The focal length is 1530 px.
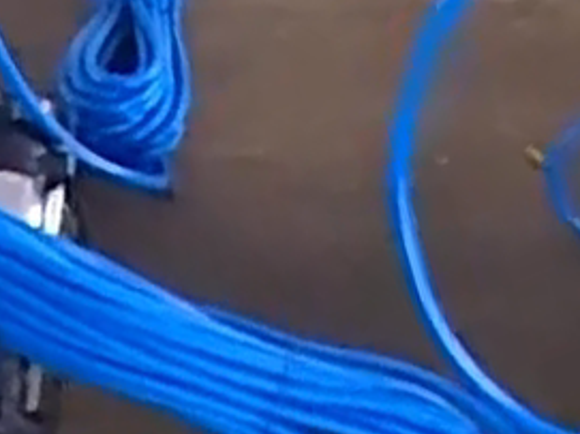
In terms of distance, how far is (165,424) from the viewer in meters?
0.739

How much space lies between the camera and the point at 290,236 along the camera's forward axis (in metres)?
0.840

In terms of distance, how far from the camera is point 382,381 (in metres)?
0.650

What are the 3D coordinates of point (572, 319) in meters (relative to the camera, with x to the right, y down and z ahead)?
(0.146, 0.053, 0.793)

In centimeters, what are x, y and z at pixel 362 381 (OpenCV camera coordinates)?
(3.1, 6.9, 64.8)

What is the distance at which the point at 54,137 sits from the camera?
73.8 cm

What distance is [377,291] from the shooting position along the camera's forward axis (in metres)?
0.842

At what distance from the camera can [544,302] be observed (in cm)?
79.9

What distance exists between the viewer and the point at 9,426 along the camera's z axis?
0.581m

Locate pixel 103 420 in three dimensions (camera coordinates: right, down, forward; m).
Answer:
(-0.088, 0.096, 0.730)

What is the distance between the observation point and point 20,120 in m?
0.735

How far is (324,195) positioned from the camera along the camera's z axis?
2.746ft
